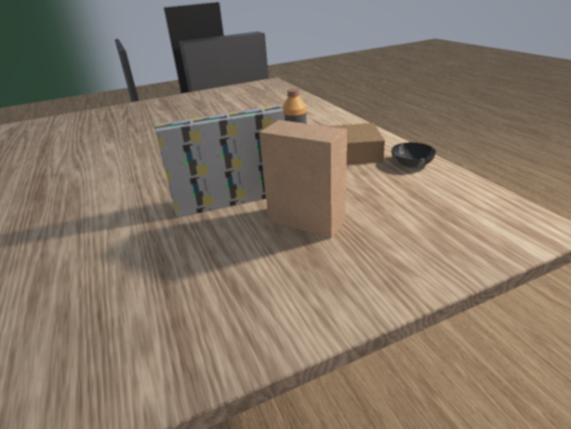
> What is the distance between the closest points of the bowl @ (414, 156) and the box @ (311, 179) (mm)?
226
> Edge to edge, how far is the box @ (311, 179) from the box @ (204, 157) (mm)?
38
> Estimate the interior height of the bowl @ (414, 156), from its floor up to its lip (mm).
30
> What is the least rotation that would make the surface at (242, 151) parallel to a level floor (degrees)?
90
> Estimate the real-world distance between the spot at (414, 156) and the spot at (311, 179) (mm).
377
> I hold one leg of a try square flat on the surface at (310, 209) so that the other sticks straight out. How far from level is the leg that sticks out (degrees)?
0
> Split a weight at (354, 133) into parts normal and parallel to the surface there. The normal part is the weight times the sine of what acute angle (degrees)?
90
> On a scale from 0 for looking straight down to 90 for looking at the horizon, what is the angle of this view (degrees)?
57
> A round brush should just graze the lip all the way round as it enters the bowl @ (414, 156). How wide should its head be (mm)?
90
